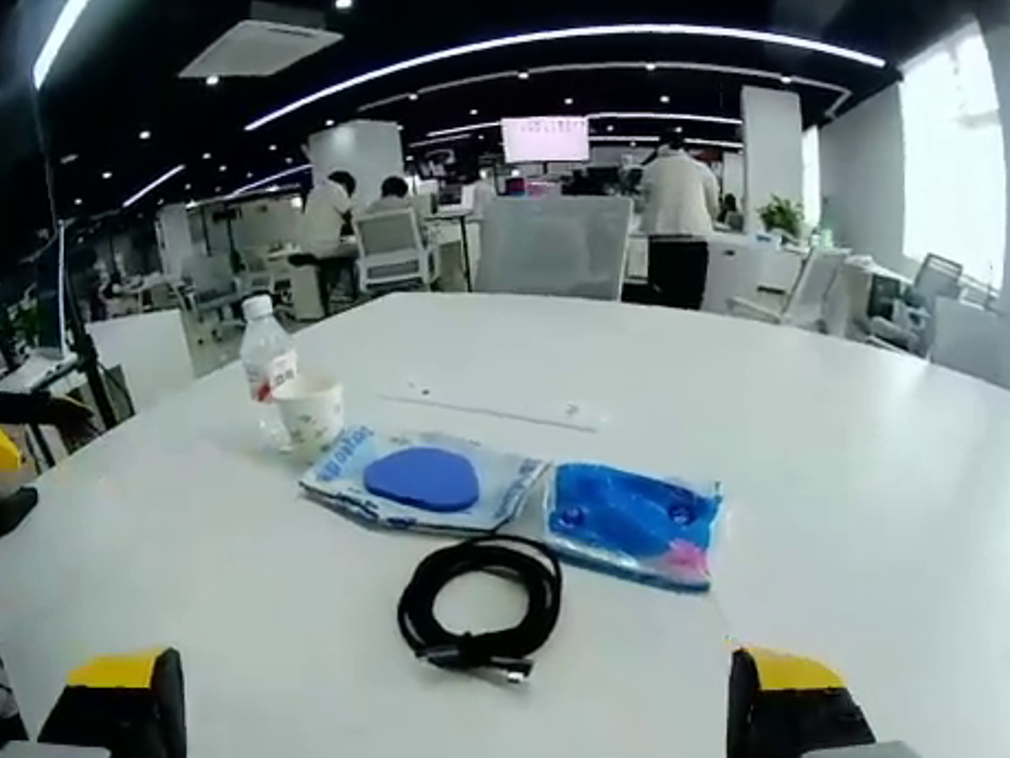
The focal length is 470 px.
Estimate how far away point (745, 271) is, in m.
2.324
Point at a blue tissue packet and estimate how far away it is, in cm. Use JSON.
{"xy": [637, 528], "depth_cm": 31.4}
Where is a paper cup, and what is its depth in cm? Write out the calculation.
Position in the image: (310, 398)
Endpoints: (284, 423), (342, 401)
Span in the image = sqrt((342 - 284)^2 + (423 - 401)^2) = 62 px
Physical span: about 6.5 cm
Distance = focal length * physical span / span in the image = 470 * 6.5 / 62 = 49.3 cm
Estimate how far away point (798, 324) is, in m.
1.582
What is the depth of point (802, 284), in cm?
143.2
